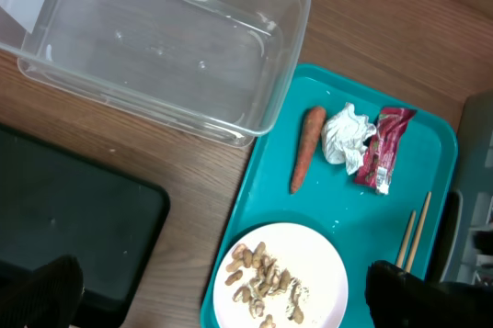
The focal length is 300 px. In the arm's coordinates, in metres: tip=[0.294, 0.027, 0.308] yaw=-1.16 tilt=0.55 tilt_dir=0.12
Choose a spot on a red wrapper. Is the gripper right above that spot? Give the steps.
Red wrapper: pixel (374, 173)
Going straight down, the gripper lands at: (184, 206)
Gap right in the image ≈ 0.264 m
Gap up in the image ≈ 0.048 m
Image right, in the arm's axes = (cos(yaw), sin(yaw)) = (cos(-1.16), sin(-1.16)) = (0.399, -0.917)
Image up, in the arm's axes = (-sin(yaw), cos(yaw)) = (0.917, 0.399)
Move = gap right × image right + gap up × image up = 0.264 × (0.399, -0.917) + 0.048 × (0.917, 0.399) = (0.149, -0.223) m
Goal = tip + move = (0.294, 0.027) + (0.149, -0.223) = (0.443, -0.196) m
Length of the move = √(0.149² + (-0.223)²) = 0.268 m
Lined up (within 0.02 m)? 0.268 ≥ 0.02, so no
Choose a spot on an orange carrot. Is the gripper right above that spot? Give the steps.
Orange carrot: pixel (317, 114)
Going straight down, the gripper lands at: (184, 206)
Gap right in the image ≈ 0.177 m
Gap up in the image ≈ 0.127 m
Image right, in the arm's axes = (cos(yaw), sin(yaw)) = (cos(-1.16), sin(-1.16)) = (0.399, -0.917)
Image up, in the arm's axes = (-sin(yaw), cos(yaw)) = (0.917, 0.399)
Move = gap right × image right + gap up × image up = 0.177 × (0.399, -0.917) + 0.127 × (0.917, 0.399) = (0.187, -0.112) m
Goal = tip + move = (0.294, 0.027) + (0.187, -0.112) = (0.481, -0.085) m
Length of the move = √(0.187² + (-0.112)²) = 0.218 m
Lined up (within 0.02 m)? 0.218 ≥ 0.02, so no
